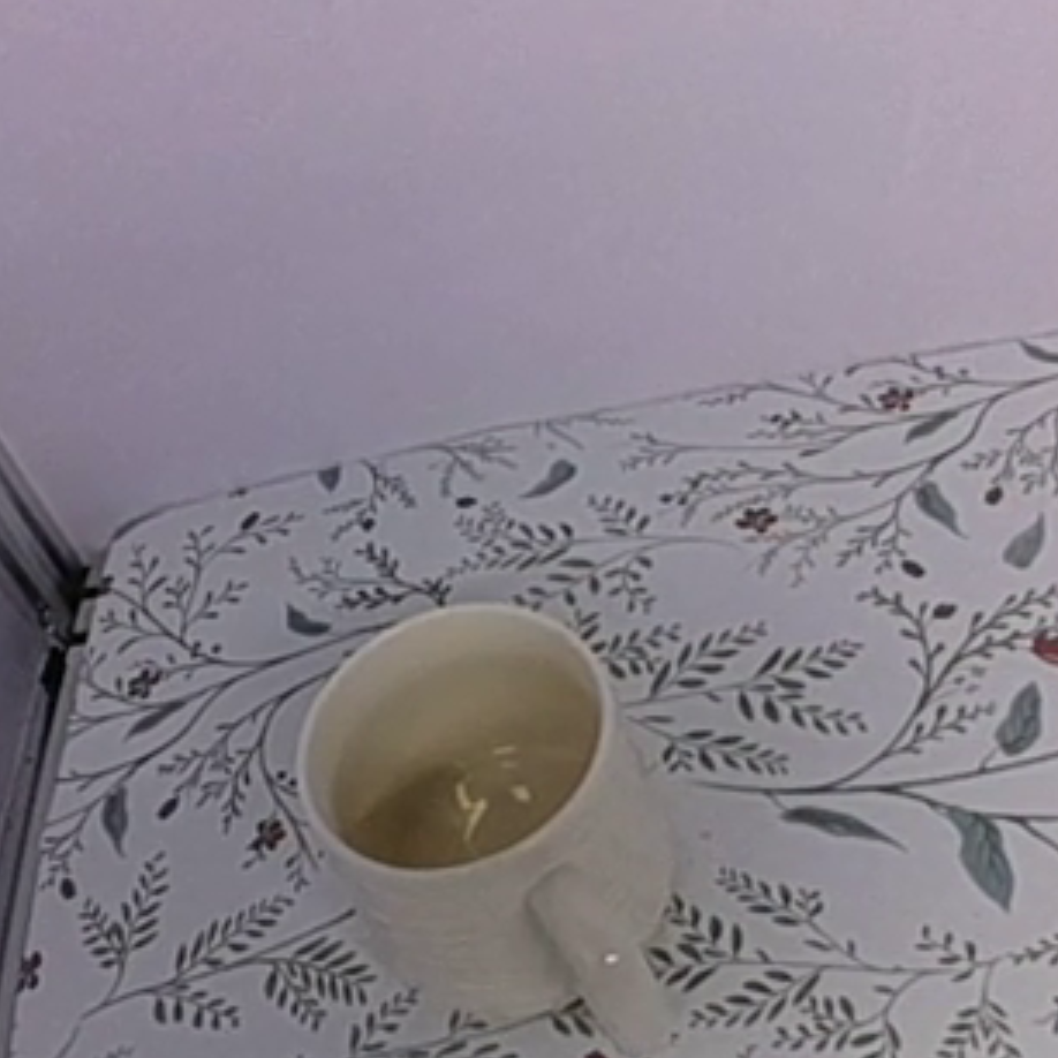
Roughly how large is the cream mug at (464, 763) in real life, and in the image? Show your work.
Actual size ≈ 12.0 cm
Edges: (405, 621), (564, 1000)
Size in the image = √((564 - 405)² + (1000 - 621)²) = 411 px
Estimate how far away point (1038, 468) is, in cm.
44.7
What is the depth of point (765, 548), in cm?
44.8
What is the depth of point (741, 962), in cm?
34.9
